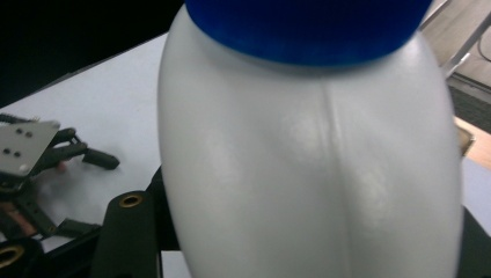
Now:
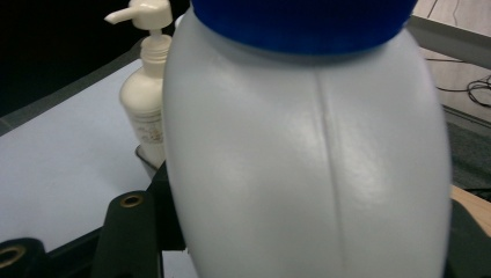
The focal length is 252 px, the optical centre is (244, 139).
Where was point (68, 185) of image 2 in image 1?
[151, 113]
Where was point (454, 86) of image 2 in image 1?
out of view
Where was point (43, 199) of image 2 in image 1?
[129, 121]
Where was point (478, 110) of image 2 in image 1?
out of view
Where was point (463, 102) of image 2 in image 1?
out of view
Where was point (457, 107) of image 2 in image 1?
out of view
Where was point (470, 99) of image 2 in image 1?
out of view
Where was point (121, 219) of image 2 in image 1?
on the gripper
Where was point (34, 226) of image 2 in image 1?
[122, 142]
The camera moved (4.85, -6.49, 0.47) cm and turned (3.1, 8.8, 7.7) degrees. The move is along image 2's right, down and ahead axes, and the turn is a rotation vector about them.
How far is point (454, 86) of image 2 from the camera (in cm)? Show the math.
Same point in image 1: out of view, so can't triangulate
Depth by eye ≈ 157.3 cm
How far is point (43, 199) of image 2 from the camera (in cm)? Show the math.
Same point in image 1: (129, 121)
Lens distortion: small
With the camera's turn undone = (129, 121) rotated by (-3.1, -8.8, -7.7) degrees = (78, 153)
Shift in y = 153 - 199 = -46 px
Pixels from centre = 153 - 139 = 14 px
Depth = (focal length × move down - pixels from centre × move ahead) / shift = (252 × (-6.49) - 14 × 0.47) / (-46) = (-1635.48 - 6.58) / (-46) = -1642.06 / (-46) = 35.7 cm
